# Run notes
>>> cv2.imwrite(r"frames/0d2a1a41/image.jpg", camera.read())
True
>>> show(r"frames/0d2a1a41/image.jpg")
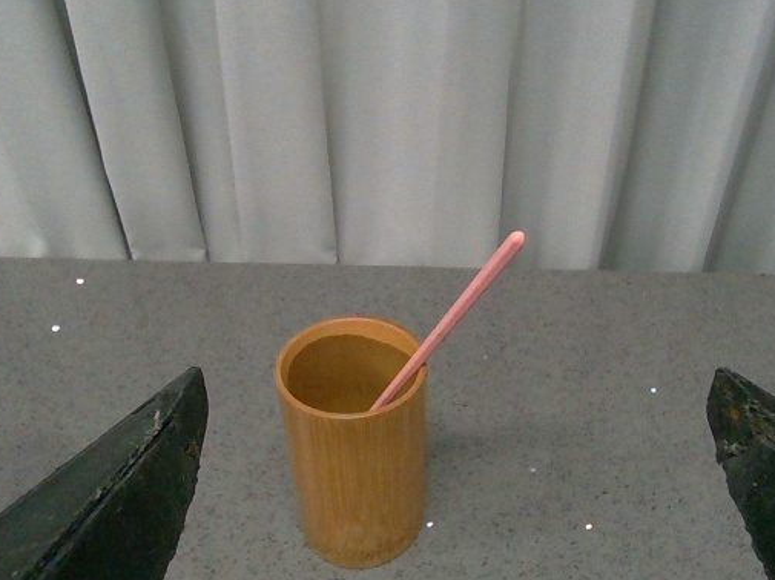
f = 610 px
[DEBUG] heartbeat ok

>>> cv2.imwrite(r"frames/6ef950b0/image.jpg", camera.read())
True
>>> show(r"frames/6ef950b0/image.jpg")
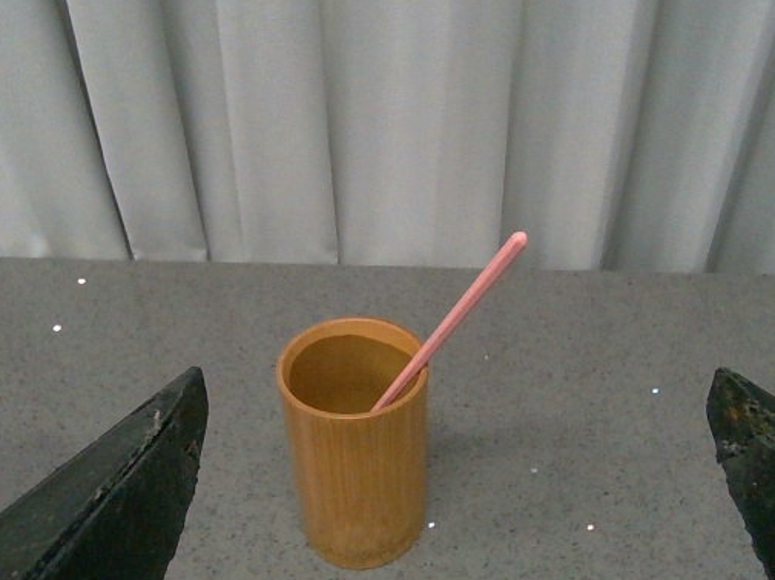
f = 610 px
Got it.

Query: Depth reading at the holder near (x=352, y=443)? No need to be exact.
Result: 12 in
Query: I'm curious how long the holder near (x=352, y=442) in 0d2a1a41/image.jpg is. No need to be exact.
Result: 6 in
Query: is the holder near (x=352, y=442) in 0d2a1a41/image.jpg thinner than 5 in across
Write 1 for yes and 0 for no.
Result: 1
